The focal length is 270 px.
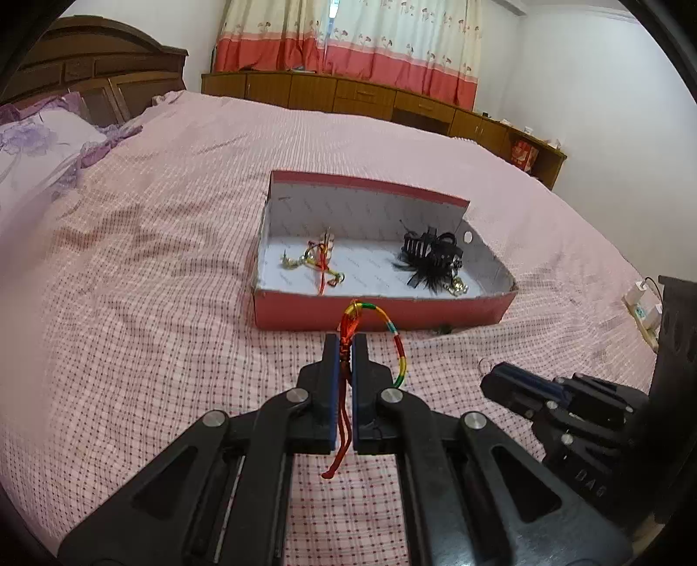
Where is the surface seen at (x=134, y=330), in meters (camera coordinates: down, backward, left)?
(0.045, -0.175, 0.180)

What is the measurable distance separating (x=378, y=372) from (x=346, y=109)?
7.587ft

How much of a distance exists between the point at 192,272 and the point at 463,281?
0.326 m

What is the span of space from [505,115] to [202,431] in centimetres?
326.3

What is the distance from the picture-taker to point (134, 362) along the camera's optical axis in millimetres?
156

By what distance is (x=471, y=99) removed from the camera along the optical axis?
205.1 centimetres

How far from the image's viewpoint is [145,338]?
0.568ft

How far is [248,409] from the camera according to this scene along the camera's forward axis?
15.7cm

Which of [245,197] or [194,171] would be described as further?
[194,171]

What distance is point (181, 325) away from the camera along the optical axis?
0.638 feet

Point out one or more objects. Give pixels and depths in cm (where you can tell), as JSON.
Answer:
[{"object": "power strip", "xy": [640, 312]}, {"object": "rainbow cord bracelet", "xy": [394, 338]}, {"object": "black hair clip", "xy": [429, 257], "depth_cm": 32.4}, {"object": "red box", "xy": [375, 311]}, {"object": "pink checked bedspread", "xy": [153, 305], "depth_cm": 20.1}]

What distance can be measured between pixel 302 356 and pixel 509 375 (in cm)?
15.0

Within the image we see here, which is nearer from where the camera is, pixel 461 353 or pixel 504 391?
pixel 504 391

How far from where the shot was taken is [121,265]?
0.233 metres

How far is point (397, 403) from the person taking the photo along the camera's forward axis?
7.3 centimetres

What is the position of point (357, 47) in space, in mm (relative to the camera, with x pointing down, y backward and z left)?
(-2133, -1794, -118)

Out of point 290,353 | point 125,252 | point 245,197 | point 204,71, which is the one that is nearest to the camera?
point 290,353

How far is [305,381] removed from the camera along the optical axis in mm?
91
